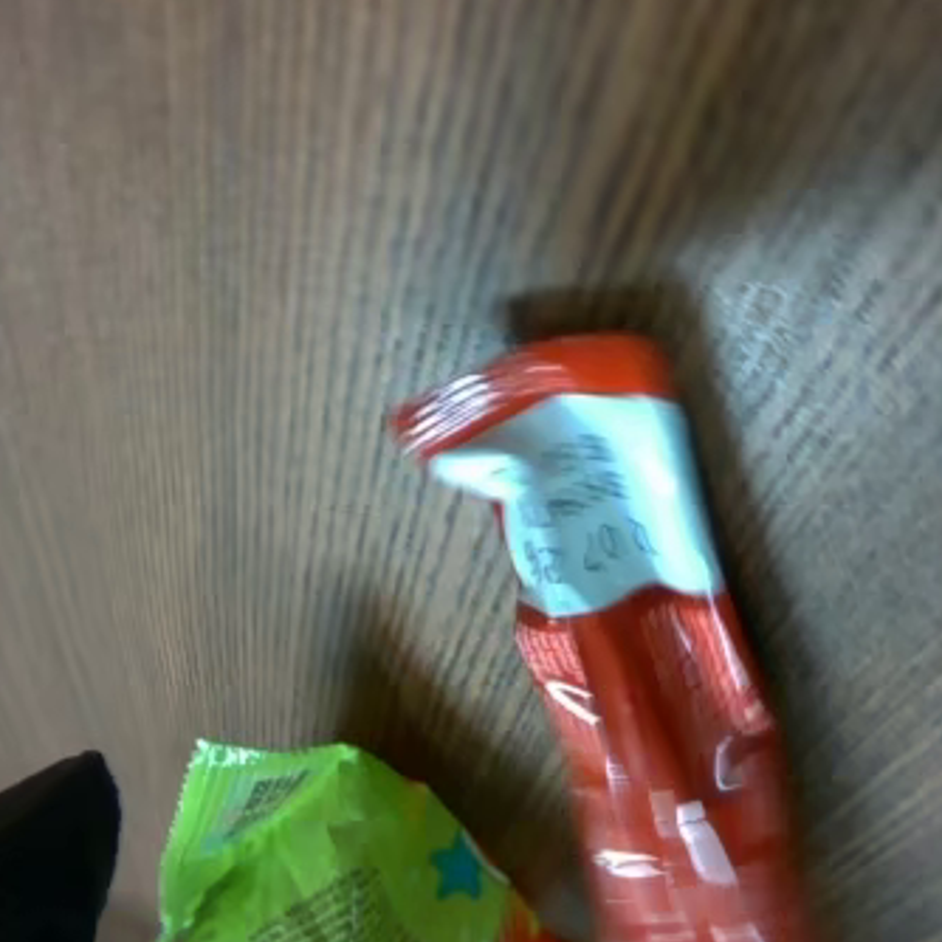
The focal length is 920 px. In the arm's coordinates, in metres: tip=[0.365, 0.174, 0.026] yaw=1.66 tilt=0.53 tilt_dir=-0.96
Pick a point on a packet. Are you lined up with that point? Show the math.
Packet: pixel (551, 432)
Spot straight below the gripper: (623, 676)
Offset right in the image ≈ -0.014 m
Offset up in the image ≈ 0.026 m
Image right, in the arm's axes = (cos(yaw), sin(yaw)) = (cos(1.66), sin(1.66)) = (-0.089, 0.996)
Image up, in the arm's axes = (-sin(yaw), cos(yaw)) = (-0.996, -0.089)
Move = offset right × image right + offset up × image up = -0.014 × (-0.089, 0.996) + 0.026 × (-0.996, -0.089) = (-0.025, -0.016) m
New position = tip + move = (0.365, 0.174) + (-0.025, -0.016) = (0.340, 0.158) m
Length of the move = √((-0.025)² + (-0.016)²) = 0.030 m
Lined up (within 0.02 m)? 0.030 ≥ 0.02, so no
